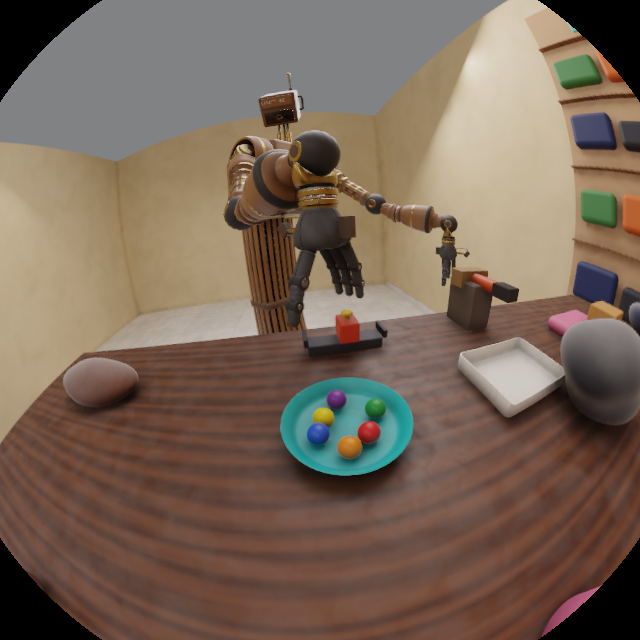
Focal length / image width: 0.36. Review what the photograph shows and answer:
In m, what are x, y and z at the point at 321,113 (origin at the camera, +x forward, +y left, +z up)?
(2.657, -0.024, 3.245)

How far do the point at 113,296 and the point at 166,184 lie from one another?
6.648 ft

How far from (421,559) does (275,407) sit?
0.848 feet

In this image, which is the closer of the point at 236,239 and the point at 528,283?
the point at 528,283

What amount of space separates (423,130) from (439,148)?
0.396 meters

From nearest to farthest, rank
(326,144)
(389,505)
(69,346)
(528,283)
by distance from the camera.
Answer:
1. (389,505)
2. (326,144)
3. (528,283)
4. (69,346)

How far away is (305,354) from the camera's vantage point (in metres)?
0.430

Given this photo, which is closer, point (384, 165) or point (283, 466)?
point (283, 466)

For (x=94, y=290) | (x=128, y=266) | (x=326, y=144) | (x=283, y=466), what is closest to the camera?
(x=283, y=466)

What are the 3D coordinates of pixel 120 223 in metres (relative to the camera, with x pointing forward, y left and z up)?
(2.825, 3.552, 1.718)

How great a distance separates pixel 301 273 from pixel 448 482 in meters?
0.309

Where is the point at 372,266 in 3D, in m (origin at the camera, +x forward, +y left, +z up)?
(3.777, -0.880, 0.897)

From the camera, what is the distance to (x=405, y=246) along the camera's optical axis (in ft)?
9.614

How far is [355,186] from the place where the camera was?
3.140 ft

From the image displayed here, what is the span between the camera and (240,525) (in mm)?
148

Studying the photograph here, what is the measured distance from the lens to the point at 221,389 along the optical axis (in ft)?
1.126

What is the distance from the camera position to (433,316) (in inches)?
21.29

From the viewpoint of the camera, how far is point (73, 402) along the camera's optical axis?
268 mm

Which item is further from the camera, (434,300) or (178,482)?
(434,300)

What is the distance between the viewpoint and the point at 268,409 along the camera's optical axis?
0.989ft

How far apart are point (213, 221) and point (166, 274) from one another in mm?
1244

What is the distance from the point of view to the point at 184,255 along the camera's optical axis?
328.7cm

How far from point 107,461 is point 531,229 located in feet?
6.619
